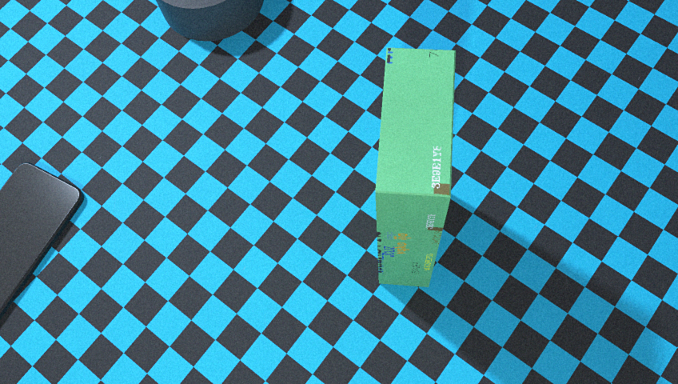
For the spot at (6,270) and the box at pixel (414,162), which is farther from the camera?
the spot at (6,270)

Is the spot at (454,187) less than 120 centimetres away from where the picture was taken?
yes

What's the range from the camera to the spot at (8,239)?
approx. 54.6 centimetres

What distance is the spot at (22,286) from the camera at?
approx. 53.6 centimetres

